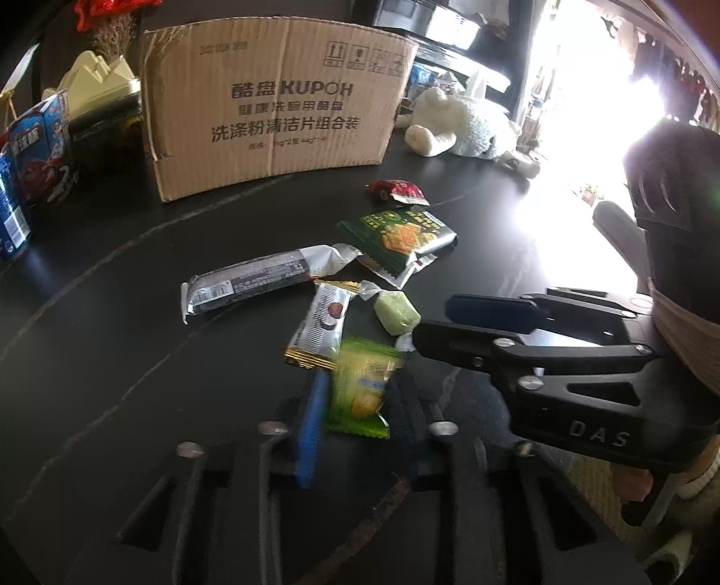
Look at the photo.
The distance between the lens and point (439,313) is 170 mm.
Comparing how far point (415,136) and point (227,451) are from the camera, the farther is point (415,136).
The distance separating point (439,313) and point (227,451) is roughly 142 mm.
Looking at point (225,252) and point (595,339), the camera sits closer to point (595,339).
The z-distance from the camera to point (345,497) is 95 mm.
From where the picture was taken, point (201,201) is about 197 mm away.
